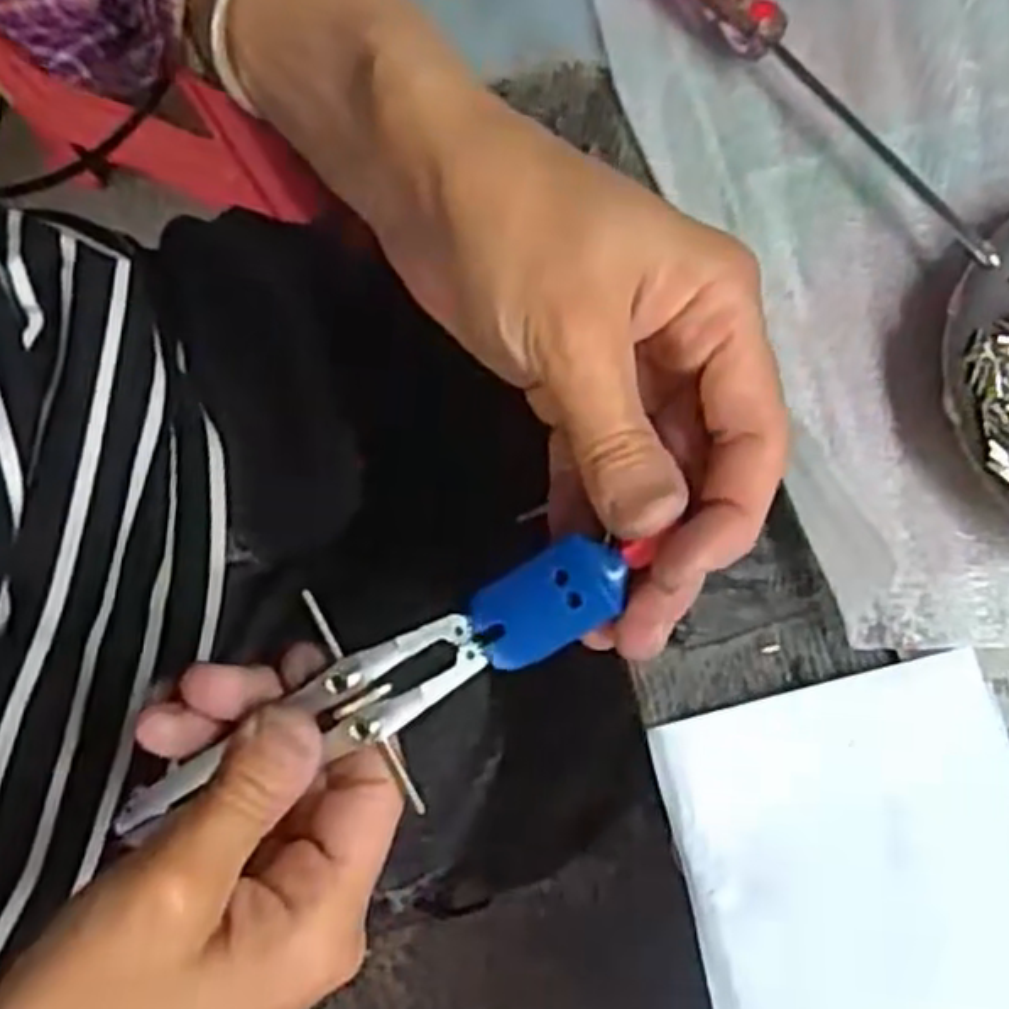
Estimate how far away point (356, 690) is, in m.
0.26
